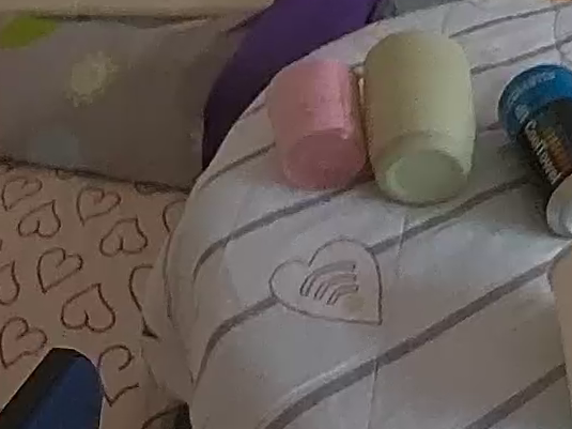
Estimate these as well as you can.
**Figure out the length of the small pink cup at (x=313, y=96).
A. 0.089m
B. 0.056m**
A. 0.089m

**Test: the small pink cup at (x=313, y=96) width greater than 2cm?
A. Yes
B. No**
A. Yes

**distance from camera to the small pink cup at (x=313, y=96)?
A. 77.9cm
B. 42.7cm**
B. 42.7cm

